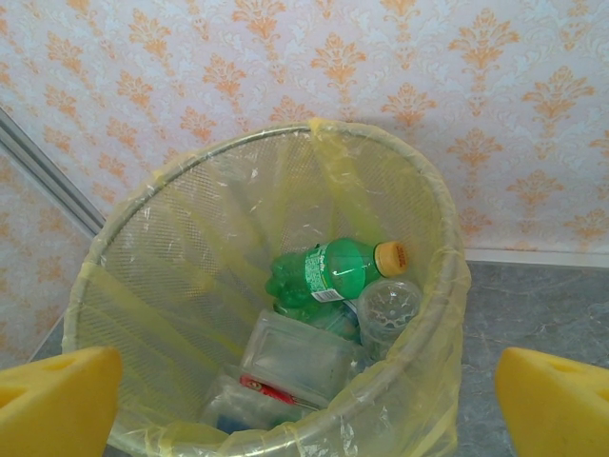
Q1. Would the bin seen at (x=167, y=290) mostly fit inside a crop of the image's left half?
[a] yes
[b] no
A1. a

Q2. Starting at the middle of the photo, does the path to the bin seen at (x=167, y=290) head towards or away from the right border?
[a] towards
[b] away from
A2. b

